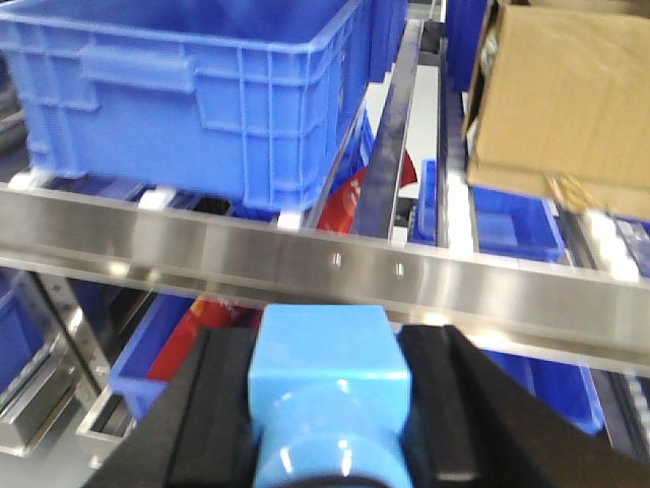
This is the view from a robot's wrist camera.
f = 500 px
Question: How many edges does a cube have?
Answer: A cube has twelve edges.

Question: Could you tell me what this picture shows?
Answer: A gripper with light blue and black parts is in front of a shiny metal frame with a plastic crate and a cardboard box on it, and more blue and red items can be seen below.

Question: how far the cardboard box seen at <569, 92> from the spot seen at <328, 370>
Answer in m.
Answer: 0.488

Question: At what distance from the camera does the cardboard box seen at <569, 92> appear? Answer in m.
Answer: 0.489

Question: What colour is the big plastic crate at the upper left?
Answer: The big plastic crate is blue.

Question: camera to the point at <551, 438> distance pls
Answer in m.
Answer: 0.074

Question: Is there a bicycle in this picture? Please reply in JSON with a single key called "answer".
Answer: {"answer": "no"}

